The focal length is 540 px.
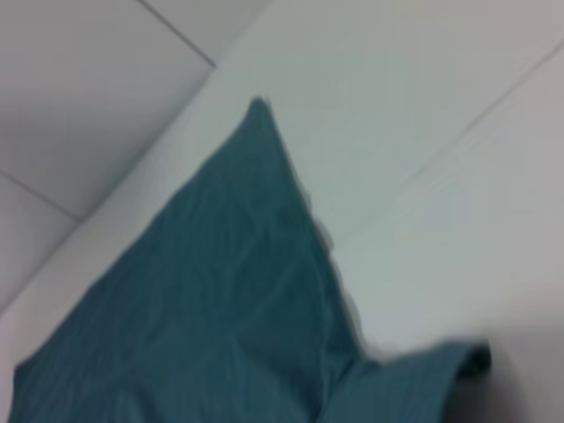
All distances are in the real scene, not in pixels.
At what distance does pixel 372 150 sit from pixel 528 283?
0.607 feet

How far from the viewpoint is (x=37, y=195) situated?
0.97 m

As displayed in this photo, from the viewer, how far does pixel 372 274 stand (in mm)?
334

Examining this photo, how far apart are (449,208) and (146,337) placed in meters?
0.34

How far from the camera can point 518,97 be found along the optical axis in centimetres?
32.3

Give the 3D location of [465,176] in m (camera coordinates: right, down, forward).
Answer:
(0.108, -0.021, 0.320)

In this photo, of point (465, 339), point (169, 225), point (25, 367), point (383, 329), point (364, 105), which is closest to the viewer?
point (465, 339)

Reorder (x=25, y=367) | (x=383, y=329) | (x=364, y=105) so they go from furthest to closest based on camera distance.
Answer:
(x=25, y=367) > (x=364, y=105) > (x=383, y=329)

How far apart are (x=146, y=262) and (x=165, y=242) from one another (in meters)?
0.04

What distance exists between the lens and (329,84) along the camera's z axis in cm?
53.7

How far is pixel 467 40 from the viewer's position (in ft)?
1.30

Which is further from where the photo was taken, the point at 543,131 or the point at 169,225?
the point at 169,225

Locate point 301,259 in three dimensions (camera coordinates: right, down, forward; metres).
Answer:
(0.015, 0.036, 0.400)

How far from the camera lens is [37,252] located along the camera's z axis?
1.05 meters

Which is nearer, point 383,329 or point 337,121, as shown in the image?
point 383,329

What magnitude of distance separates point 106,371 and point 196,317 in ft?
0.50

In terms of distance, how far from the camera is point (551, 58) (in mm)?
321

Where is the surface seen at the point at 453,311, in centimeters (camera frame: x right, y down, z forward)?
(8.7, 5.1, 27.4)

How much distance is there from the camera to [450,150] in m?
0.34

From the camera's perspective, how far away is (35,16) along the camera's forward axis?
79.3cm

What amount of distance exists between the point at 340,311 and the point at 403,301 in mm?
48

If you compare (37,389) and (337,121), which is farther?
(37,389)

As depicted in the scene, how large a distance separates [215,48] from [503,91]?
612 mm
